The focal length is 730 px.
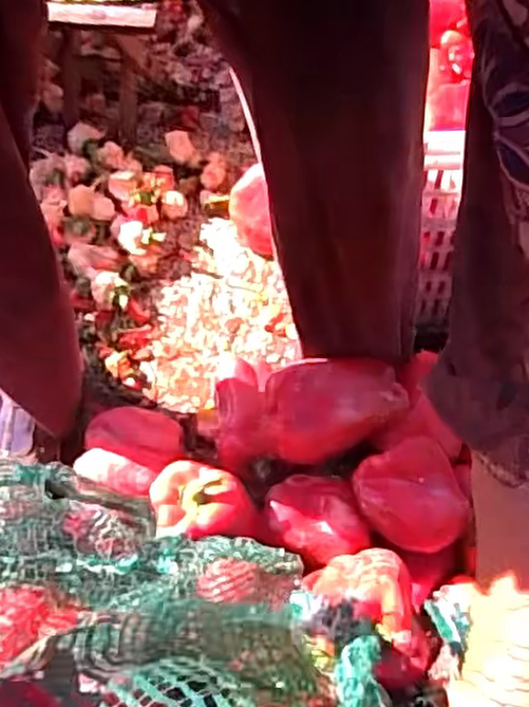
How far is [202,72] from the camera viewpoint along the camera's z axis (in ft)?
4.355

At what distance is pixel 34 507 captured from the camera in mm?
593

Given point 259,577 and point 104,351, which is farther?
point 104,351

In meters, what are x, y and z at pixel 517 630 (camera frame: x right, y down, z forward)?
(0.072, 0.078, 0.196)

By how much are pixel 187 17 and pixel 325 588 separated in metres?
1.140

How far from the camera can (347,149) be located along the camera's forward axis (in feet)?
1.678

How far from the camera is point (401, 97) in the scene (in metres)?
0.501

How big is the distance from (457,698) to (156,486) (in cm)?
50.1

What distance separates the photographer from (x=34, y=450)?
799mm

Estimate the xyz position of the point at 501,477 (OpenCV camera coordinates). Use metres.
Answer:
(0.071, 0.037, 0.212)

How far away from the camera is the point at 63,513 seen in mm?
611

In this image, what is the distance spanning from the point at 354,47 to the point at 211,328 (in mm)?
524

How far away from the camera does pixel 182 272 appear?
102.8 centimetres

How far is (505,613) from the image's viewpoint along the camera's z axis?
202 millimetres

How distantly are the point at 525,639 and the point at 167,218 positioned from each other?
940 mm

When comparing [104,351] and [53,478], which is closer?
[53,478]

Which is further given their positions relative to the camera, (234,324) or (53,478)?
(234,324)

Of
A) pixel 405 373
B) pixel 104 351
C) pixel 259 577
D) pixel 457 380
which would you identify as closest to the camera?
pixel 457 380

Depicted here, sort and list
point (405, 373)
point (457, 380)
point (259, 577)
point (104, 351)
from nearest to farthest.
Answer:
point (457, 380) < point (259, 577) < point (405, 373) < point (104, 351)

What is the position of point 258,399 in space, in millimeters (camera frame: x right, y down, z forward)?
(-6, 51, 779)

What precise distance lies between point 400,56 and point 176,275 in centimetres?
58.4

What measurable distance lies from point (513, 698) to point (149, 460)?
1.953ft

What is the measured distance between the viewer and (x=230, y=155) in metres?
1.178
